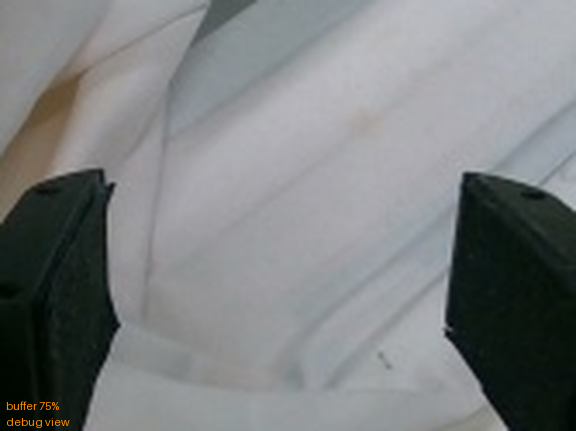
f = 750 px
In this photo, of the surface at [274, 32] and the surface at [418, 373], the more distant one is the surface at [274, 32].
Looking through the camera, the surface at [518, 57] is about two hundred thirty-four millimetres away.
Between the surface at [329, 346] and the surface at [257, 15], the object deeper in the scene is the surface at [257, 15].
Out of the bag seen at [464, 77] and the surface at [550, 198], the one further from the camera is the bag seen at [464, 77].
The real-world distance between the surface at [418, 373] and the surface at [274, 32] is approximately one hundred twenty-six millimetres.
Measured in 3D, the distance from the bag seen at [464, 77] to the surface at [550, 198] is one hundred thirty-five millimetres.
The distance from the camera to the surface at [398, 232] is two hundred fifteen millimetres.
